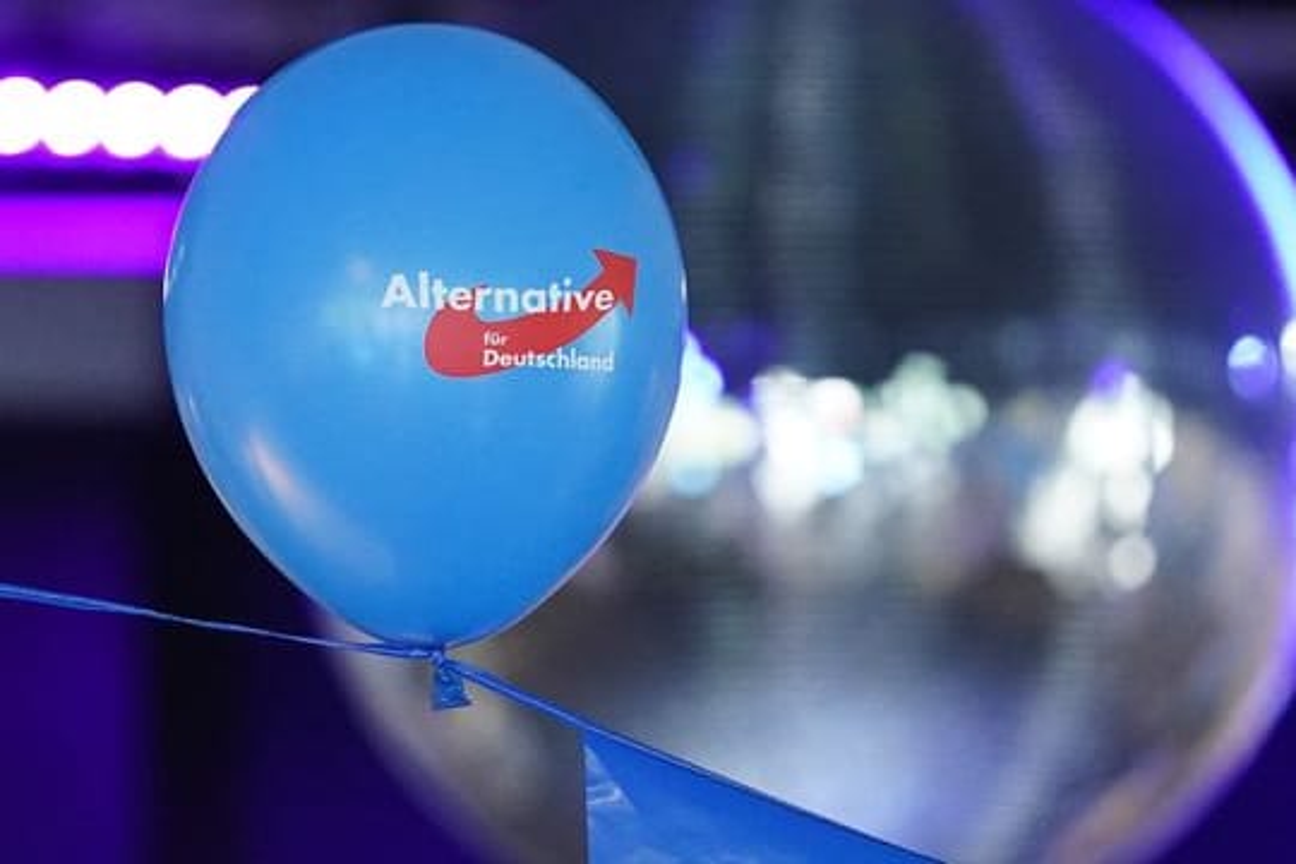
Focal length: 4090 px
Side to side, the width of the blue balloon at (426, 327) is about 0.23 m.
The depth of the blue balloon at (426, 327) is 1.82 m.
